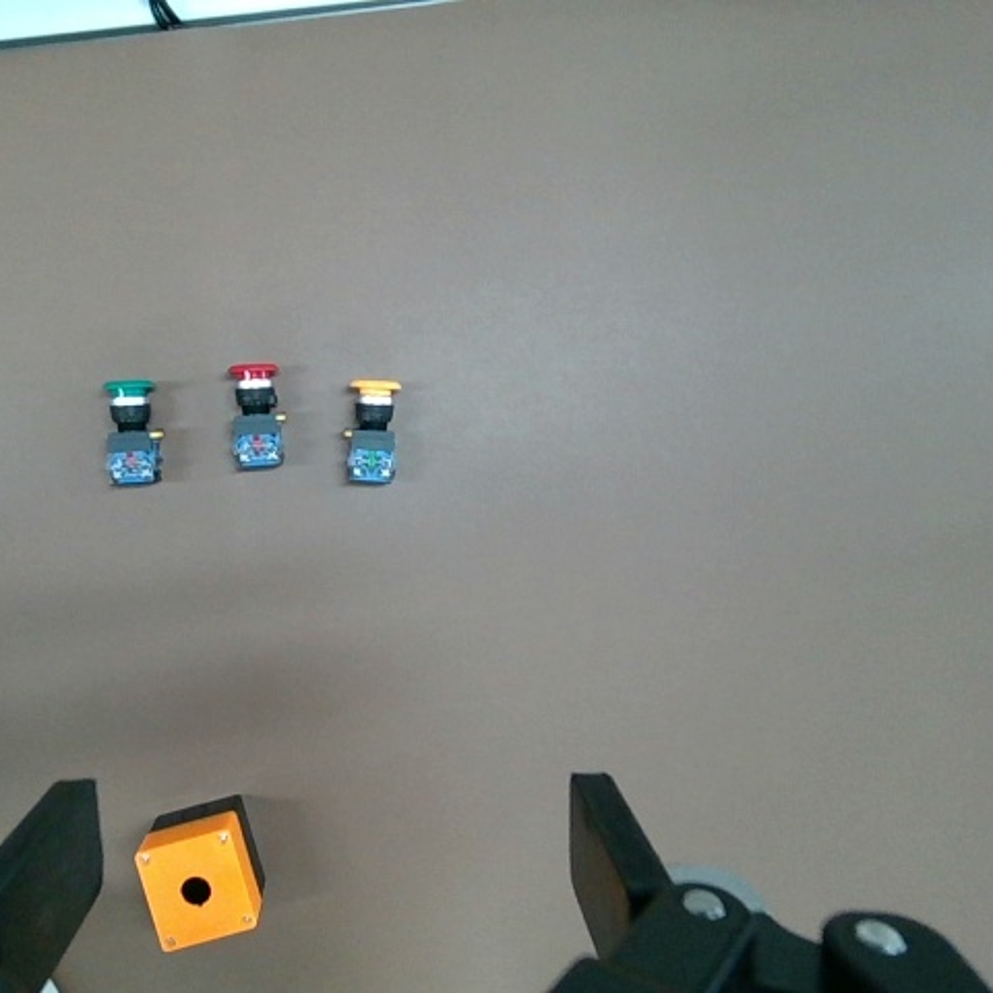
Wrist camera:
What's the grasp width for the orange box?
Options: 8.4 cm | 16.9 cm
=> 8.4 cm
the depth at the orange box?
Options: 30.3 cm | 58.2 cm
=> 58.2 cm
